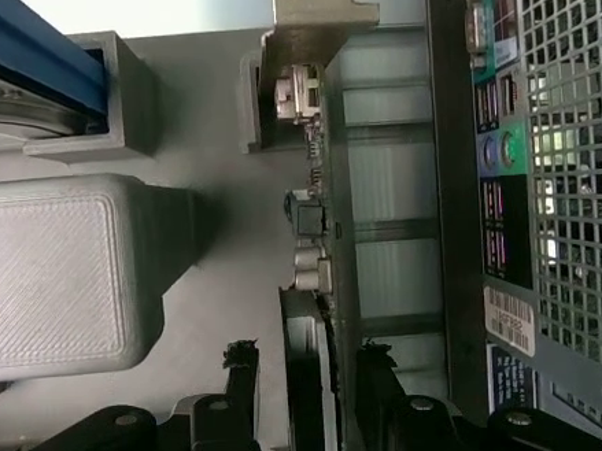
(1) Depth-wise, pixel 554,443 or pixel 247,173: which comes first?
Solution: pixel 554,443
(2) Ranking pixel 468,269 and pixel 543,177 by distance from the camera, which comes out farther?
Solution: pixel 468,269
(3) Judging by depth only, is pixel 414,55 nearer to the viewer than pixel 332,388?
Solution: no
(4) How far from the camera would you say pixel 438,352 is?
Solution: 226 millimetres
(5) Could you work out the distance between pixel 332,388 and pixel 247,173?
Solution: 97 millimetres
